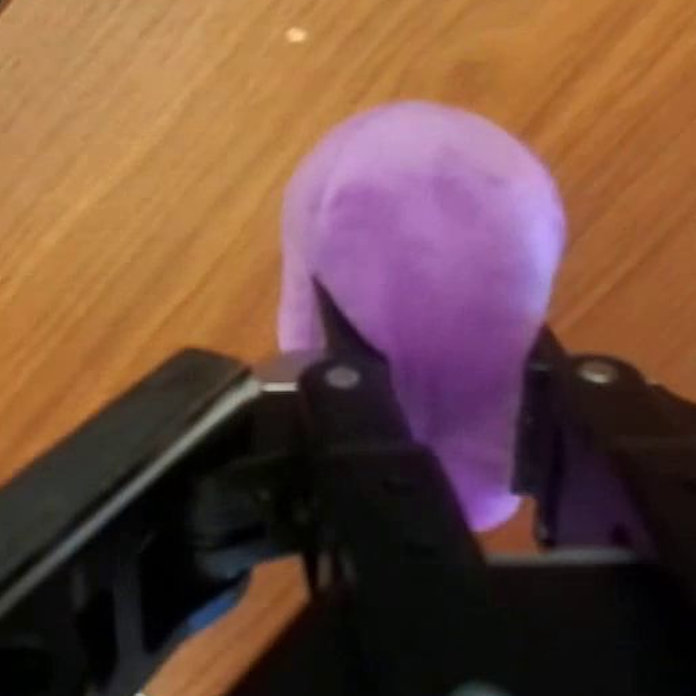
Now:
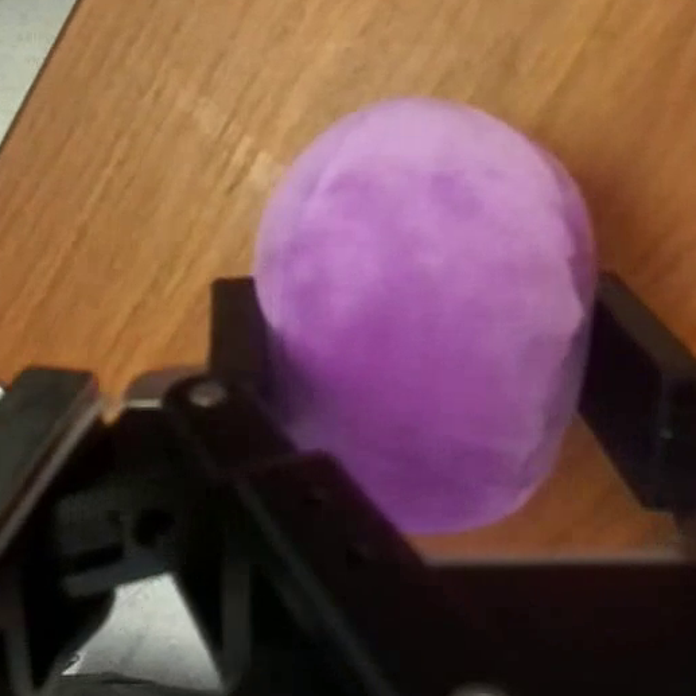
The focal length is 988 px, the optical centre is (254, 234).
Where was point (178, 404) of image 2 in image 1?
on the gripper
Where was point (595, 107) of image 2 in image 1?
[253, 269]
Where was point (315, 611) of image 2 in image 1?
on the gripper
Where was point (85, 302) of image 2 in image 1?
out of view
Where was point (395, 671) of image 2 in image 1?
on the gripper
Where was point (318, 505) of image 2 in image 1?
on the gripper
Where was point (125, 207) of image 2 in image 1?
out of view
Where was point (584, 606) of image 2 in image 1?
on the gripper
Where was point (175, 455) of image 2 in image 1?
on the gripper
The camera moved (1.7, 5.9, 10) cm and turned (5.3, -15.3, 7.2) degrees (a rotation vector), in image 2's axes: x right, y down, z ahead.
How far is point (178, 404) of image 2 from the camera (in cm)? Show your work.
Same point in image 1: it moves with the camera, so can't triangulate
Depth ≈ 12.1 cm
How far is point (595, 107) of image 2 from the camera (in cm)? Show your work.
Same point in image 1: (253, 269)
Lens distortion: small
Without the rotation = (253, 269) rotated by (-5.3, 15.3, -7.2) degrees = (534, 347)
Disparity in y = 347 − 107 = 240 px
Pixels from centre = 347 − 234 = 113 px
Depth = (focal length × move down − pixels from centre × move ahead) / disparity = (988 × 5.9 − 113 × 10) / 240 = (5829.2 − 1130) / 240 = 4699.2 / 240 = 19.6 cm
